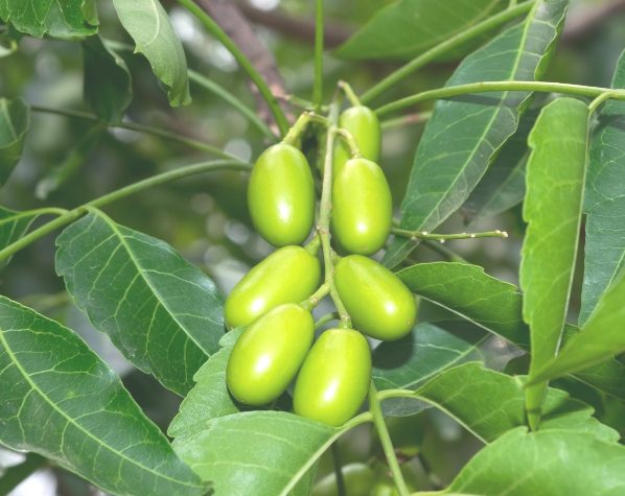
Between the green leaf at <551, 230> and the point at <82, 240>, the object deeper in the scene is the point at <82, 240>.
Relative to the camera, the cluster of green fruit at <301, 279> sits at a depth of 239 mm.
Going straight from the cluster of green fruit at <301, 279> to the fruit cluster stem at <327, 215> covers 16 mm.
